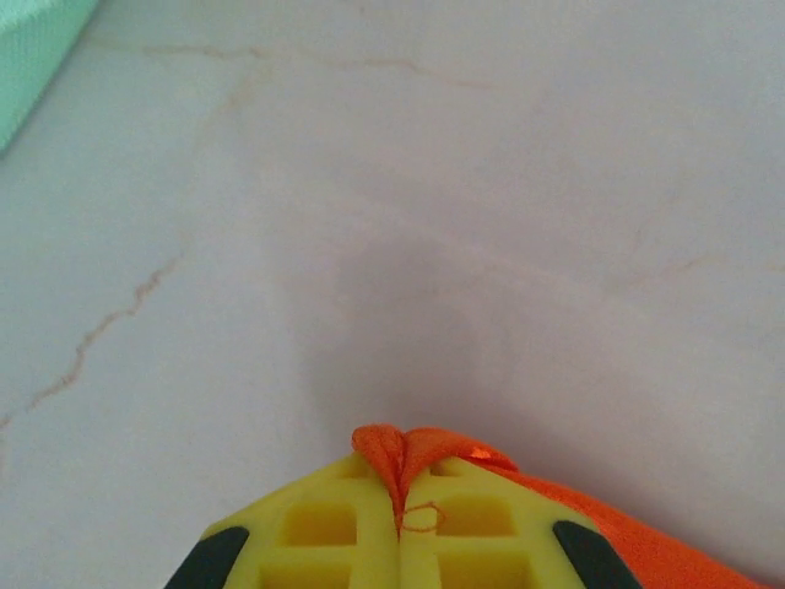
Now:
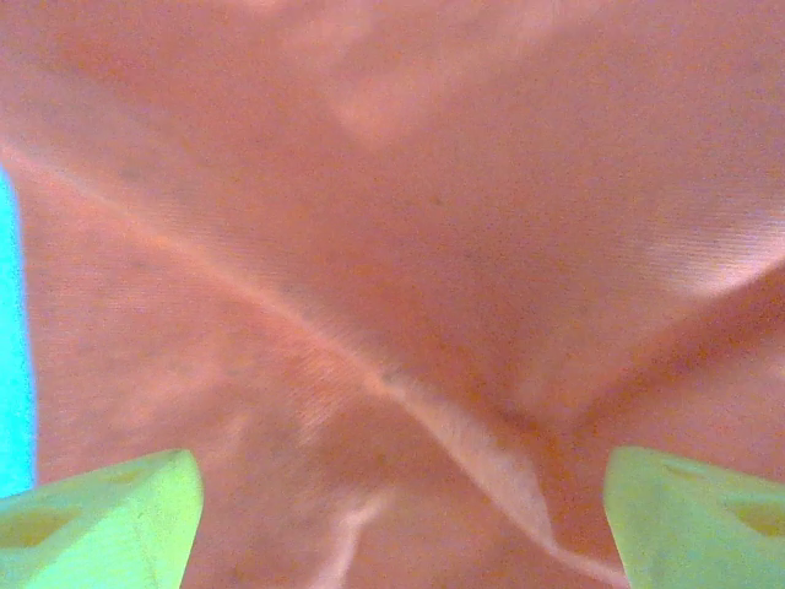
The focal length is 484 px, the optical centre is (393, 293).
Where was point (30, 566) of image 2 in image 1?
on the gripper
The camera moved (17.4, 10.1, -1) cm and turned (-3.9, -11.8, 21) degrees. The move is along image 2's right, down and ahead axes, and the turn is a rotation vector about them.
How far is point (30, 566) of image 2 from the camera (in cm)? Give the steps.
Match in image 1: it moves with the camera, so can't triangulate
Depth by eye: about 5.6 cm
